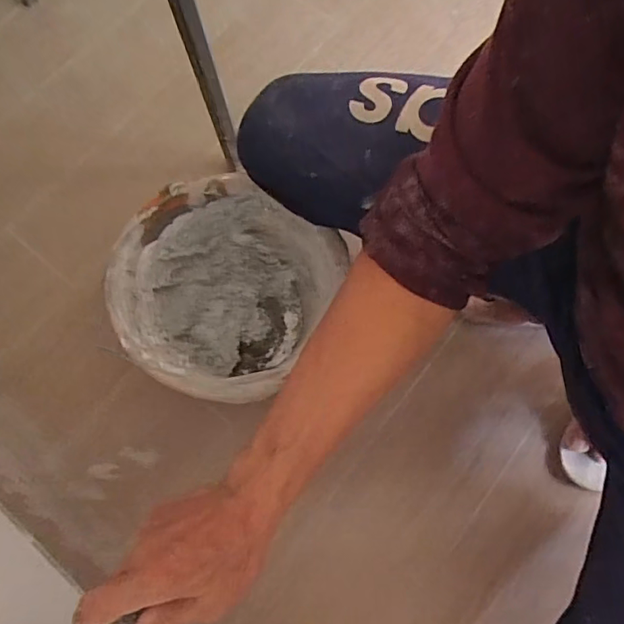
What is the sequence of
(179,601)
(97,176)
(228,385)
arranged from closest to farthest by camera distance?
(179,601) < (228,385) < (97,176)

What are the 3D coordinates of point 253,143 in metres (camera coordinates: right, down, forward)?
(-0.055, -0.157, 0.480)

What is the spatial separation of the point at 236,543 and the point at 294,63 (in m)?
0.767

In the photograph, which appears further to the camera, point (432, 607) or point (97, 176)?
point (97, 176)

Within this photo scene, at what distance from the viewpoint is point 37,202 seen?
0.742 metres

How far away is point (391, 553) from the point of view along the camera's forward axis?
2.023 feet

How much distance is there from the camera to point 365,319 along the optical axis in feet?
1.154

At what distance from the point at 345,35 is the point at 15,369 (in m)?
0.721

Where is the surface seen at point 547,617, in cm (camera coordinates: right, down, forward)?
(27.1, 35.1, 59.5)

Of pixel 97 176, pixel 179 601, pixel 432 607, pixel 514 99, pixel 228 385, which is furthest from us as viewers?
pixel 97 176

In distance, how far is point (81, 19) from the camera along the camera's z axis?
759 millimetres

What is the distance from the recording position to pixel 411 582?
0.613 m

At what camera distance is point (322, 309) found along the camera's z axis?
60.7 centimetres

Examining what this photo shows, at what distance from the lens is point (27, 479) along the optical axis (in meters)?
0.607

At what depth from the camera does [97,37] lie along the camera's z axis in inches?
29.92

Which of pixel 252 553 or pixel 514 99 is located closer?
pixel 514 99

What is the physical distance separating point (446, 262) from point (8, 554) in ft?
1.554

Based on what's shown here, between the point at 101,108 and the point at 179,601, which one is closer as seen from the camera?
the point at 179,601

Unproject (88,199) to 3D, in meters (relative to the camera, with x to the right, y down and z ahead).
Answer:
(-0.322, -0.162, 0.746)

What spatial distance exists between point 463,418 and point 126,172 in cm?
58.5

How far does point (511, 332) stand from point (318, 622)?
43.4 centimetres

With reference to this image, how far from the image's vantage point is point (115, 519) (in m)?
0.615

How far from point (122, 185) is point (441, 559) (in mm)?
659
